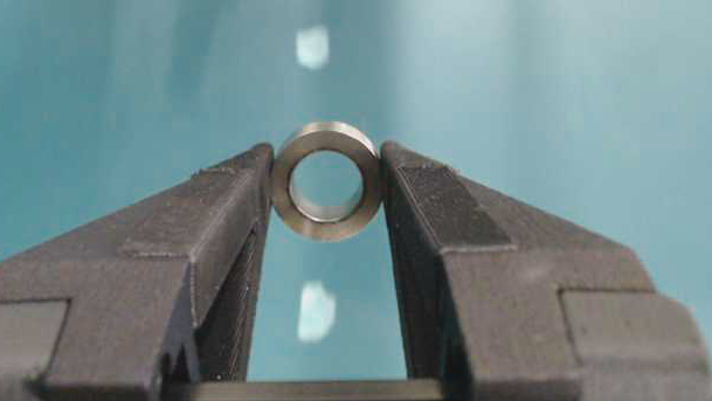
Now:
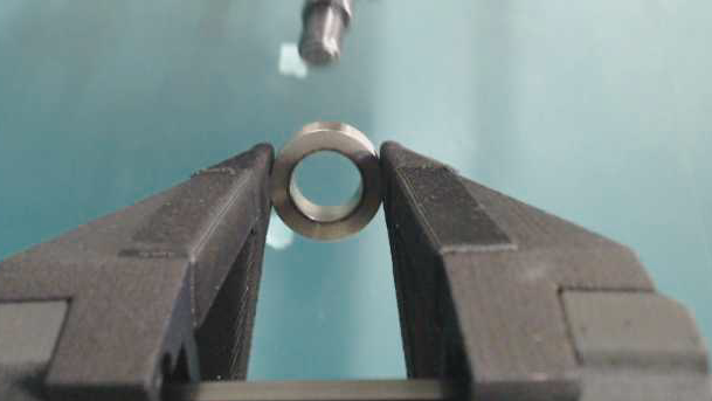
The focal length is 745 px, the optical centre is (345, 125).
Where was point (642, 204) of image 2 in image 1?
[686, 17]
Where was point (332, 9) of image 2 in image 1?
moved
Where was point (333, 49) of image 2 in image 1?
moved
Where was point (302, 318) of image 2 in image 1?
hidden
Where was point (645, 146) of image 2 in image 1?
out of view
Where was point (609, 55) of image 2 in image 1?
out of view
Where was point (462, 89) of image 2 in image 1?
out of view
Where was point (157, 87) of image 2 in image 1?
out of view
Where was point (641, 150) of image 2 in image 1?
out of view
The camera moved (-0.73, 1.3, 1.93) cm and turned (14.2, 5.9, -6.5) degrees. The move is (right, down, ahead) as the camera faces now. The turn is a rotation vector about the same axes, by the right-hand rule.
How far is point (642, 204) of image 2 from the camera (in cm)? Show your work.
Same point in image 1: (686, 17)
Lens distortion: small
With the camera's turn undone = (686, 17) rotated by (-14.2, -5.9, 6.5) degrees = (596, 237)
Disparity in x = 596 - 642 = -46 px
Pixels from centre = 596 - 345 = 251 px
Depth = (focal length * move right - pixels from centre * move ahead) / disparity = (745 * (-0.73) - 251 * 1.93) / (-46) = (-543.85 - 484.43) / (-46) = -1028.28 / (-46) = 22.4 cm
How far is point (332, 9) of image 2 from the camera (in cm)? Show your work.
Same point in image 1: it moved, so can't triangulate
Depth ≈ 14.2 cm
